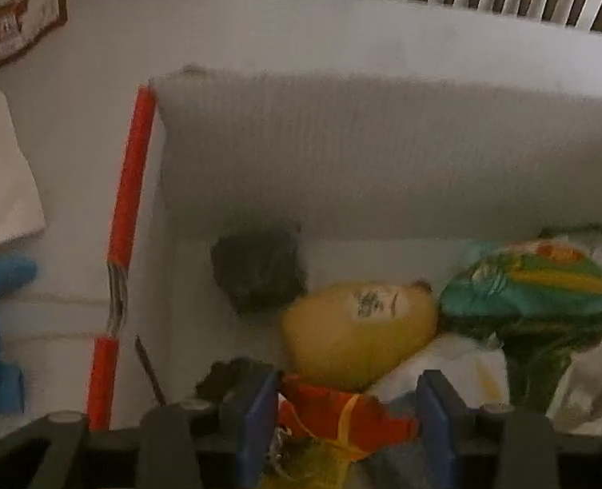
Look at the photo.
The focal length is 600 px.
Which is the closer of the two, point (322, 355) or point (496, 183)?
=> point (322, 355)
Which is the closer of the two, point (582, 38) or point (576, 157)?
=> point (576, 157)
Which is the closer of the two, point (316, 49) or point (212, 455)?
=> point (212, 455)
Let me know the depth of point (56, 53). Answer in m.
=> 0.431 meters
